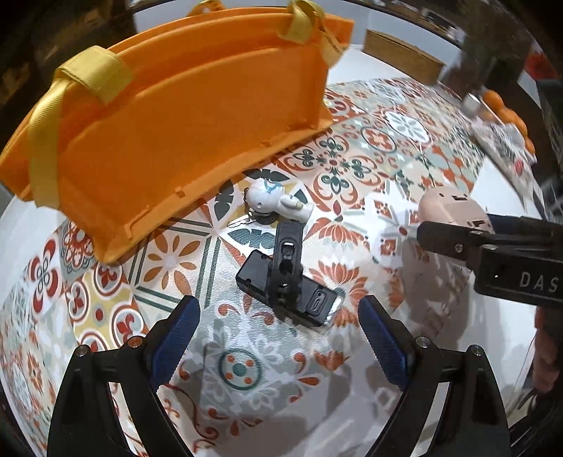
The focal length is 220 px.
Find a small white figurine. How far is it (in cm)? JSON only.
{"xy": [266, 197], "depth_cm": 15.4}
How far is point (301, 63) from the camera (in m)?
0.131
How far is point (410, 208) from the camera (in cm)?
19.4
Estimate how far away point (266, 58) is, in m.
0.109
